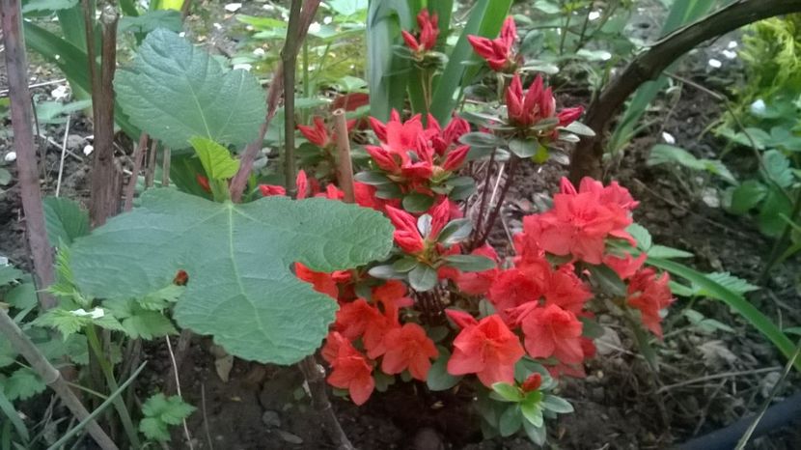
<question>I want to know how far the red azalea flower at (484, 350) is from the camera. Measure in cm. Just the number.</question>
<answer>70.1</answer>
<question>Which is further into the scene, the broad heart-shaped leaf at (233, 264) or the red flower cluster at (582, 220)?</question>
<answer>red flower cluster</answer>
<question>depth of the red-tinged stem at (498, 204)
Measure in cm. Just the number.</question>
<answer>79.8</answer>
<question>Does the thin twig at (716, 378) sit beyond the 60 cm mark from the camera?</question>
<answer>yes</answer>
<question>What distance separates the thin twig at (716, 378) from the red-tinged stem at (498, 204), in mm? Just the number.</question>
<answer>228</answer>
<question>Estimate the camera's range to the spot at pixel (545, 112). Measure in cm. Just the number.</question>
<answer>73.1</answer>
